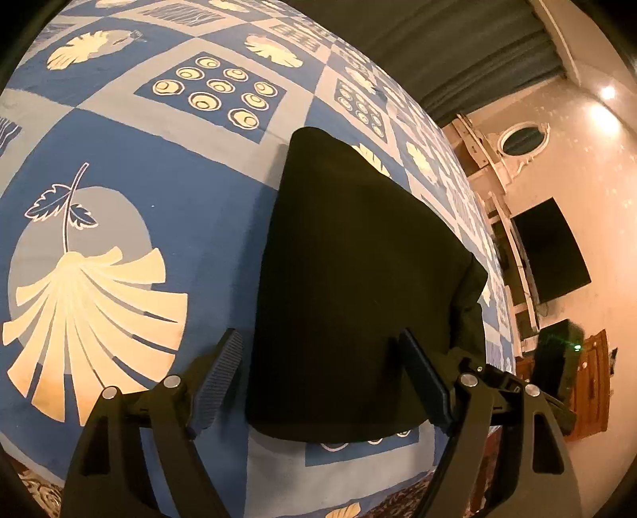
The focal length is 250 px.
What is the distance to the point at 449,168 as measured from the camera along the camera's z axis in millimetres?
840

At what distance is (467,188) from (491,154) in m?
1.95

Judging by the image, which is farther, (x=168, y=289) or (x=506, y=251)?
(x=506, y=251)

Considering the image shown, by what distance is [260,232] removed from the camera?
0.17m

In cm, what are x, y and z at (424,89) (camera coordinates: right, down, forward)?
(128.9, -219.9, 221.1)

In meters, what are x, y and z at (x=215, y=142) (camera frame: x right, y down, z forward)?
(-0.087, -0.105, 0.172)

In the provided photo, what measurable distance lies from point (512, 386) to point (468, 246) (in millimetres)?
480

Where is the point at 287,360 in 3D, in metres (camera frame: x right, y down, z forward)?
(-0.017, 0.048, 0.120)

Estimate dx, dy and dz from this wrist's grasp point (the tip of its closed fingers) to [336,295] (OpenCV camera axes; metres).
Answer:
(0.010, -0.019, 0.007)

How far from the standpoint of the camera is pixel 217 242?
5.77 inches

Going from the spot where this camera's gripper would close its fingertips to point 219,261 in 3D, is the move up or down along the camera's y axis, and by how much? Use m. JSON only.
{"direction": "up", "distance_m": 0.038}

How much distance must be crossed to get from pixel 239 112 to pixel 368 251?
0.19m

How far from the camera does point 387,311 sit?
6.16 inches

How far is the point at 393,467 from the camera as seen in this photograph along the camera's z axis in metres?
0.16

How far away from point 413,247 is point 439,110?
3369 mm

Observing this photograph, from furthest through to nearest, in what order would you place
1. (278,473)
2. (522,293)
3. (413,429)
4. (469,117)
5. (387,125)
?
(469,117), (522,293), (387,125), (413,429), (278,473)

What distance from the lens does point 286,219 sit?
152 mm

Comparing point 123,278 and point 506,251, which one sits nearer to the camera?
point 123,278

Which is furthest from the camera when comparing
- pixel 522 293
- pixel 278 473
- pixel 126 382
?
pixel 522 293

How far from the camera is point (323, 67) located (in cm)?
42.5

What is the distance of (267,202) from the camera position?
18.5cm

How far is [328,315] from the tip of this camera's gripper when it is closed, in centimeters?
1.0

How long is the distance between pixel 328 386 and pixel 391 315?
0.07 m

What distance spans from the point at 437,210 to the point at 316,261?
0.43 meters

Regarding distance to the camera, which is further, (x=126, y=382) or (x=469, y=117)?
(x=469, y=117)

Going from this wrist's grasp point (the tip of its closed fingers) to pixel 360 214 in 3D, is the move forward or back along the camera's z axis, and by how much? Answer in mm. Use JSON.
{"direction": "forward", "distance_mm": 44}

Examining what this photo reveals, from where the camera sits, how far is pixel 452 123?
2.46 metres
